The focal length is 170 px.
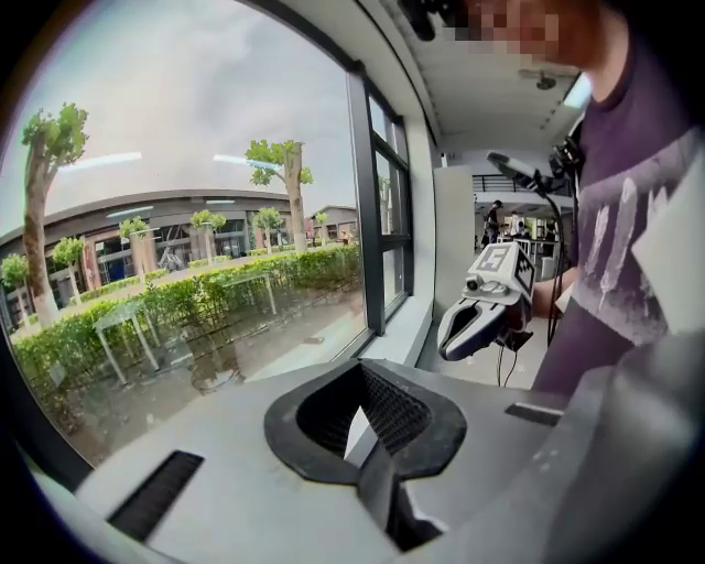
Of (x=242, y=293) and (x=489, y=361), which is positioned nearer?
(x=242, y=293)

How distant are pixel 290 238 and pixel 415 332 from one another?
96.1 cm

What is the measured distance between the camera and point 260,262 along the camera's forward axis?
22.54 inches

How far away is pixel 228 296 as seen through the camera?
19.32 inches

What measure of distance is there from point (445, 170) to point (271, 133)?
1470 mm

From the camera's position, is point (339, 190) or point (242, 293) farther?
point (339, 190)

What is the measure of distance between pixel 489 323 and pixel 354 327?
920mm

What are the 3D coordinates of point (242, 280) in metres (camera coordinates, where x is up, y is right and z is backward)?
(0.001, -0.397, -0.527)

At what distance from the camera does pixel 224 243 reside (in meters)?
0.464

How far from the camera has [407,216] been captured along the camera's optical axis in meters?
1.494

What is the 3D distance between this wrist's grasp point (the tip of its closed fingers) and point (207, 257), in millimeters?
583

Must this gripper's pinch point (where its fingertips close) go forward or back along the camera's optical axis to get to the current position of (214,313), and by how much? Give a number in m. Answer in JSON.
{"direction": "forward", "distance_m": 0.342}

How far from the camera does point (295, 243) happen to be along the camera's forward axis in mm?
681

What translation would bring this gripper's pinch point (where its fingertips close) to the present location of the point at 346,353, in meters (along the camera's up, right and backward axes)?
(-0.357, -0.054, -0.786)

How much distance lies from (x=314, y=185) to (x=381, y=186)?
59.3 cm

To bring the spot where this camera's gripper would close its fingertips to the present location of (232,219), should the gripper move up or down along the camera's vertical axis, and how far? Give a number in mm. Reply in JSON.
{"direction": "up", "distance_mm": 262}

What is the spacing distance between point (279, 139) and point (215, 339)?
31.99 inches

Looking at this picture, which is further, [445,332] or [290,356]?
[290,356]

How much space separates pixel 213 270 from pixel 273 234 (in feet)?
0.850

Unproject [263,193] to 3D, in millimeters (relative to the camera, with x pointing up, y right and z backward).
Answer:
(332, -344, -544)

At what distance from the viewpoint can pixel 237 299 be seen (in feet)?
1.689

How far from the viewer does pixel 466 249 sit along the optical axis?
1374 millimetres

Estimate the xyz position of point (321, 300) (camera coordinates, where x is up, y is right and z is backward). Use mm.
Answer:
(-98, -166, -815)

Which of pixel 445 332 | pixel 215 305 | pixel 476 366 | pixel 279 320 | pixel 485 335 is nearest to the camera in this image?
pixel 485 335

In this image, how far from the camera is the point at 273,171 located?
553mm

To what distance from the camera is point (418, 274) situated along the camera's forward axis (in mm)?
1654

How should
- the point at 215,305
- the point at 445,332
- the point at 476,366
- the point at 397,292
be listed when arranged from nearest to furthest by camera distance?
1. the point at 445,332
2. the point at 215,305
3. the point at 476,366
4. the point at 397,292
